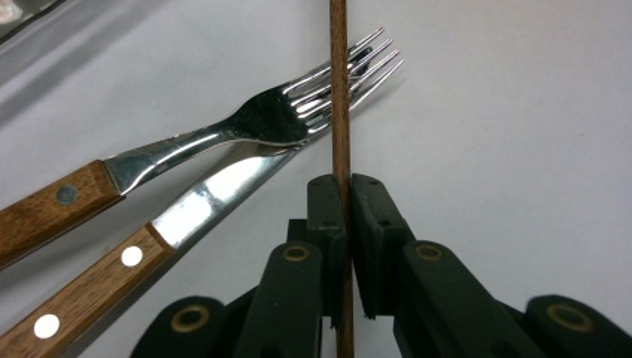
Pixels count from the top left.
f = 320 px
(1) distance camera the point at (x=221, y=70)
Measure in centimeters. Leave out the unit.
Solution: 12.6
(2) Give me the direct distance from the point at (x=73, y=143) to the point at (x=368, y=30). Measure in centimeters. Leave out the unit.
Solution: 12.2
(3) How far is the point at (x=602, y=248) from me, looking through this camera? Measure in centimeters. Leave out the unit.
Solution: 12.3
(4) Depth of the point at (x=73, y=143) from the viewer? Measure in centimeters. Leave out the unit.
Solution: 11.4
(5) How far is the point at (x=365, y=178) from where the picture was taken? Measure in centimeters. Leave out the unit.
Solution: 9.6
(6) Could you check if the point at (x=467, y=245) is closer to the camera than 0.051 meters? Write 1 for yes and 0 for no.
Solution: 0
